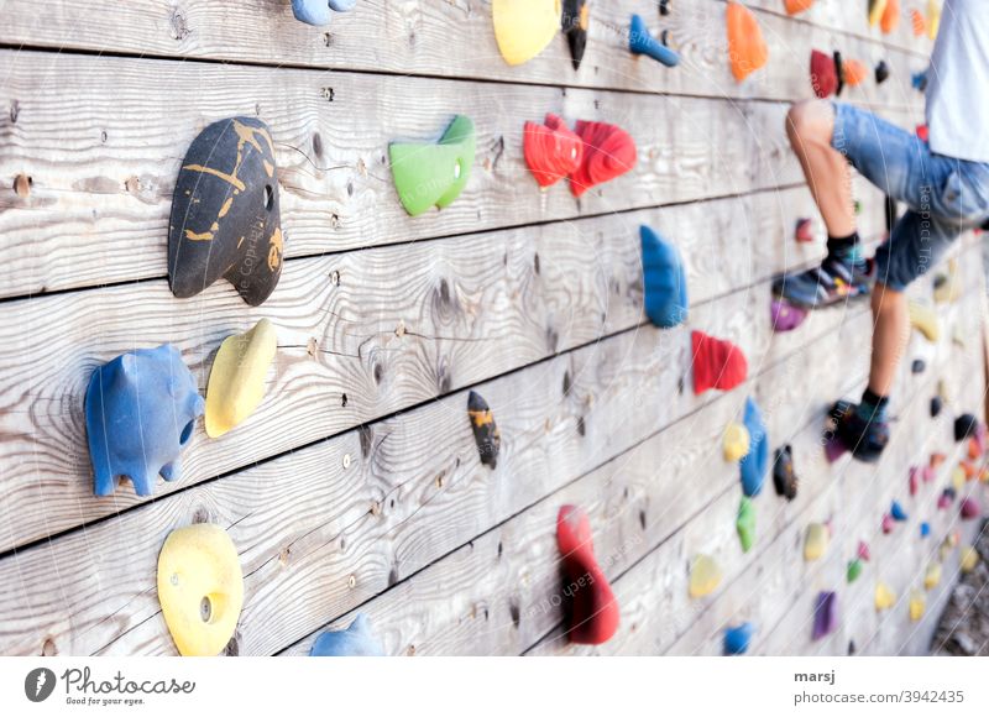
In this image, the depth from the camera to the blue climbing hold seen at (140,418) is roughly 160 centimetres.
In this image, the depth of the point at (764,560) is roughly 312 centimetres.
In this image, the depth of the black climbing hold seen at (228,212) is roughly 168 centimetres.
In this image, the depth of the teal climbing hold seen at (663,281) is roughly 252 centimetres.
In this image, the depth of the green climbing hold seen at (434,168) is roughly 198 centimetres.
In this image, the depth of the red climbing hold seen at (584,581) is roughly 239 centimetres.
